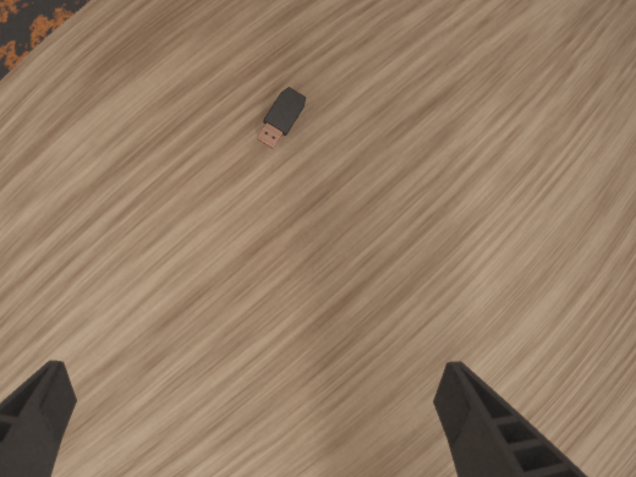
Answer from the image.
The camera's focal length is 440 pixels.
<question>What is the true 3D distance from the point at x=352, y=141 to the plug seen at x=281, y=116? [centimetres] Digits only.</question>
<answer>5</answer>
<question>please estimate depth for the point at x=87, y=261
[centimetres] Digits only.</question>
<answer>26</answer>
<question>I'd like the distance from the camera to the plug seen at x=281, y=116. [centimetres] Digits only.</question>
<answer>27</answer>
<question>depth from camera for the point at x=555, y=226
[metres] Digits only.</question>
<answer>0.32</answer>
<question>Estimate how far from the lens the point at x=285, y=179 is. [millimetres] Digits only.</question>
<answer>278</answer>
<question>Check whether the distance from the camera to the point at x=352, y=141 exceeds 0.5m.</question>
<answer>nope</answer>
